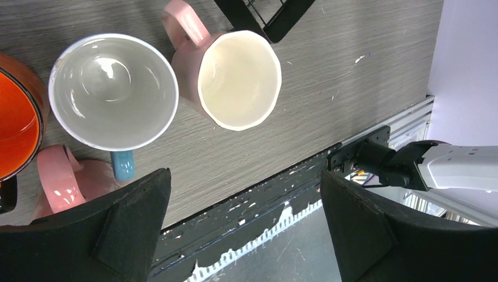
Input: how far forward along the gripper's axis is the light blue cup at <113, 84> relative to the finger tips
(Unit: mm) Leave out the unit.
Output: 126
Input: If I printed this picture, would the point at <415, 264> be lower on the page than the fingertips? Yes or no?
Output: yes
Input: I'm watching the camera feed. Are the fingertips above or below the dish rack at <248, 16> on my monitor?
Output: below
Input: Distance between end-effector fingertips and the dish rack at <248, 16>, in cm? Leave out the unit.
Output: 17
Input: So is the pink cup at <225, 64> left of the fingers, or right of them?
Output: left
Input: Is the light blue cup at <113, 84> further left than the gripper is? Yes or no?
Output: yes
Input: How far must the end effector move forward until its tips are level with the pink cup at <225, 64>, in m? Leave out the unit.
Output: 0.17
